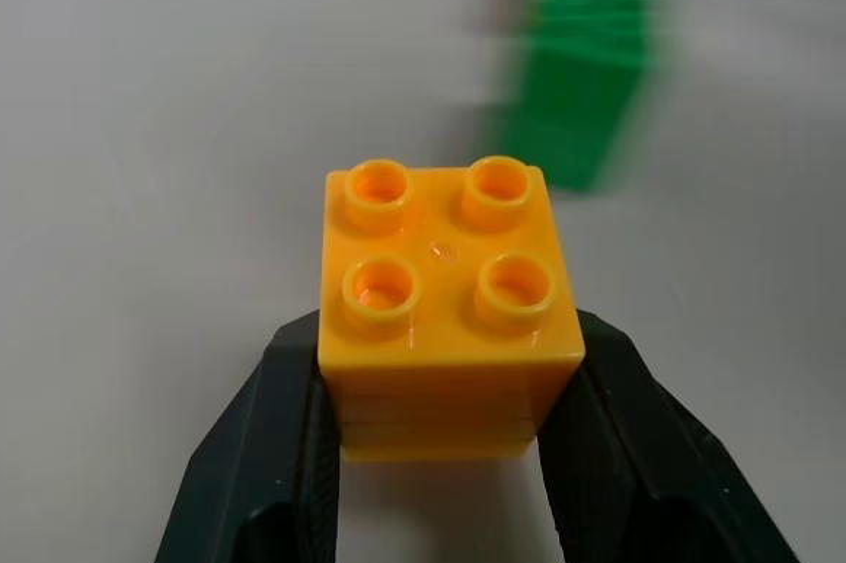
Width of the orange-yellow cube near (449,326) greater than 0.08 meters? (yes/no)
No.
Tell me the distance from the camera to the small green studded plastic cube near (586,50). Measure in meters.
Approximately 0.119 meters.
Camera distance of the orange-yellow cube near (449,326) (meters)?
Approximately 0.074 meters.
